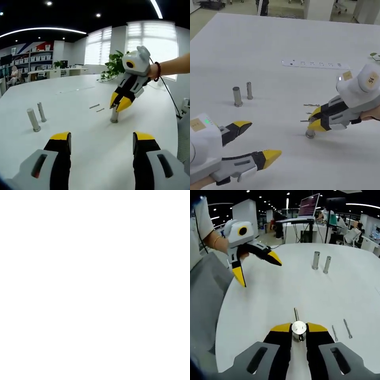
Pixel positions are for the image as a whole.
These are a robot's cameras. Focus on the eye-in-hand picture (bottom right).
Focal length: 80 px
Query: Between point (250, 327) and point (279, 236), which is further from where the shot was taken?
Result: point (279, 236)
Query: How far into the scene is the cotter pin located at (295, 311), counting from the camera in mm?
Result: 178
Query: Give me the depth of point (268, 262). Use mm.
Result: 348
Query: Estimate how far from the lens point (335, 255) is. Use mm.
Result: 367
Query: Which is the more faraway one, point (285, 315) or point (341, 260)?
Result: point (341, 260)
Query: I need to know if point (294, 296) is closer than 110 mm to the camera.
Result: No.
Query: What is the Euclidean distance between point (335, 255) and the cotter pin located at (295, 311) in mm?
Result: 377
